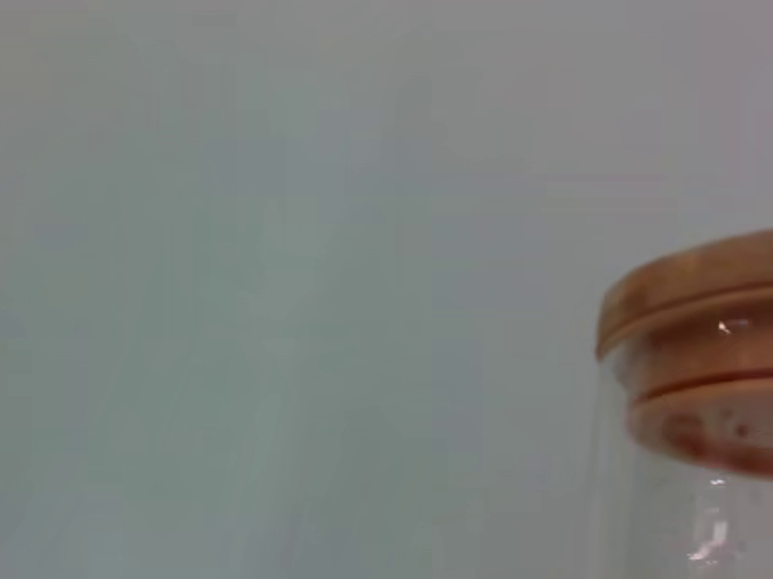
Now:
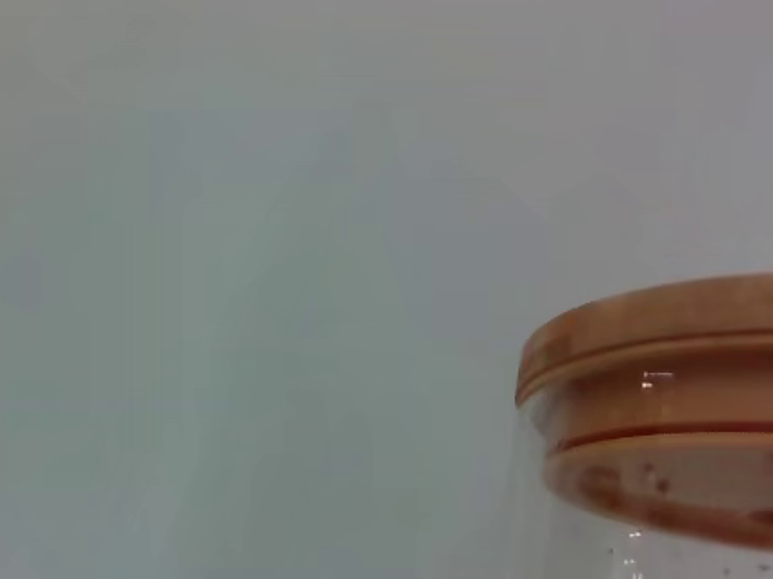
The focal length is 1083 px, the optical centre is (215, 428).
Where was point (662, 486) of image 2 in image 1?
[742, 431]
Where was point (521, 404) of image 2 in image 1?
[601, 358]
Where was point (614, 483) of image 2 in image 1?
[697, 429]
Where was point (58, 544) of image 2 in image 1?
[157, 509]
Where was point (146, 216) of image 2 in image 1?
[227, 191]
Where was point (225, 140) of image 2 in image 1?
[300, 113]
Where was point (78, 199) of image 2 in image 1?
[161, 179]
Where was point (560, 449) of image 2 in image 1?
[643, 399]
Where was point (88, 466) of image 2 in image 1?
[182, 435]
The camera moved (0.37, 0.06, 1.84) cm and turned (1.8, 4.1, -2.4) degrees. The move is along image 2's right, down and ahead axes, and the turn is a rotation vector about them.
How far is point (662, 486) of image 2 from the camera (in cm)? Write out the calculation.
In image 1: (742, 431)
Lens distortion: small
Corrected for the turn = (742, 431) rotated by (-1.8, -4.1, 2.4) degrees = (648, 484)
Disparity in x = 648 - 662 = -14 px
Pixels from centre = 648 - 215 = 433 px
Depth = (focal length · move right - pixels from centre · move ahead) / disparity = (1083 · 0.37 - 433 · 1.84) / (-14) = (400.71 - 796.72) / (-14) = -396.01 / (-14) = 28.3 cm
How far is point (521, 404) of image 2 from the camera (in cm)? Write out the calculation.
In image 1: (601, 358)
Lens distortion: small
Corrected for the turn = (601, 358) rotated by (-1.8, -4.1, 2.4) degrees = (517, 408)
Disparity in x = 517 - 521 = -4 px, too small to triangulate
Estimated depth ≈ 29.3 cm
